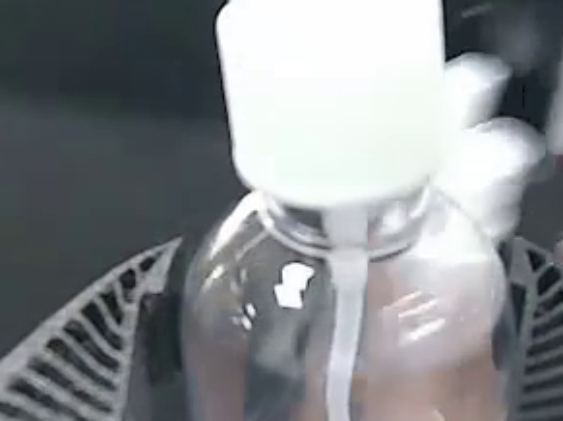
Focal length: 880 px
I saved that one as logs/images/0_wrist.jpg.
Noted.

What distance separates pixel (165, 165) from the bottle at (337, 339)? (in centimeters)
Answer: 39.0 cm
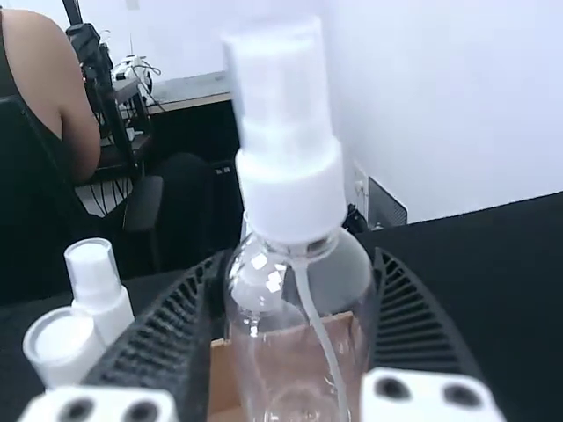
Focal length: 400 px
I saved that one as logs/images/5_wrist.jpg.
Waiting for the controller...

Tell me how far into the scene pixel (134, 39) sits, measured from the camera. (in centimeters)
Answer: 164.2 cm
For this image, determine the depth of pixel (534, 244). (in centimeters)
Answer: 35.0 cm
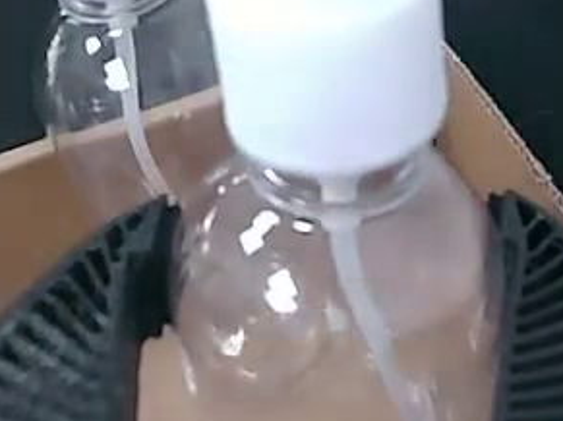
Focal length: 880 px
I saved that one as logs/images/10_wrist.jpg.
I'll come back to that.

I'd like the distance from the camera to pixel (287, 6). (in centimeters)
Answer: 9.0 cm
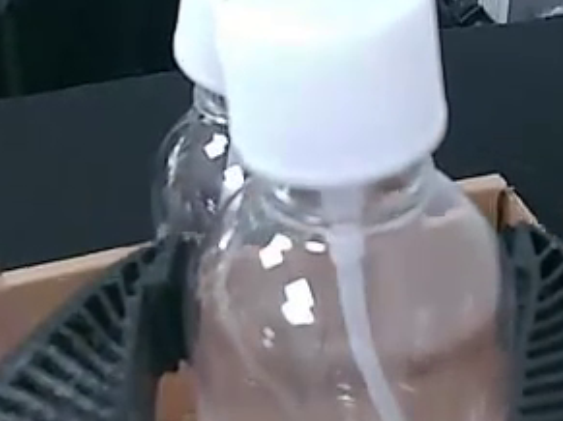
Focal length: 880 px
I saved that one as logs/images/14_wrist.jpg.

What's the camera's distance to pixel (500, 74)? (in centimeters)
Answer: 31.1 cm
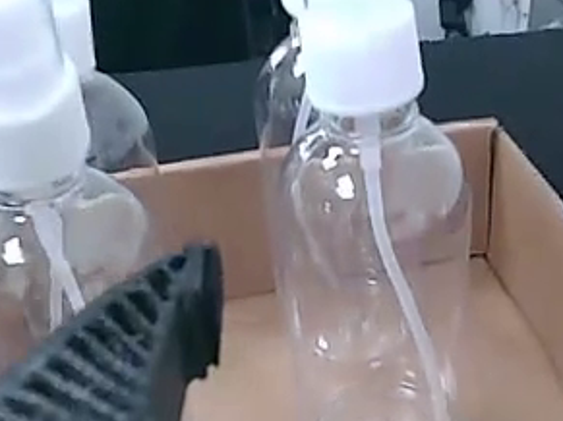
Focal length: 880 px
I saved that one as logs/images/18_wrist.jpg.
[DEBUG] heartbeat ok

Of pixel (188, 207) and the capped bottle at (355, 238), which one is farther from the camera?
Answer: Pixel (188, 207)
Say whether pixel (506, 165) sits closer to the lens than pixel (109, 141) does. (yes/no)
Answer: No
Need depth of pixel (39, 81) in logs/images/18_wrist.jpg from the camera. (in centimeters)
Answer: 14.8 cm
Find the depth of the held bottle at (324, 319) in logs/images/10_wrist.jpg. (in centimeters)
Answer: 11.3 cm
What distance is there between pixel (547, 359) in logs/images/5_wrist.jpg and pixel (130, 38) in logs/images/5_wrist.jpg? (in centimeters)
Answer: 177.2 cm
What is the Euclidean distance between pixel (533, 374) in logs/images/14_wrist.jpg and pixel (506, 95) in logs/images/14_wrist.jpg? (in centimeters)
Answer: 21.6 cm
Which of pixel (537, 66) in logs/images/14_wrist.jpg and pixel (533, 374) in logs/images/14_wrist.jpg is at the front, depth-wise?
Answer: Pixel (533, 374) in logs/images/14_wrist.jpg
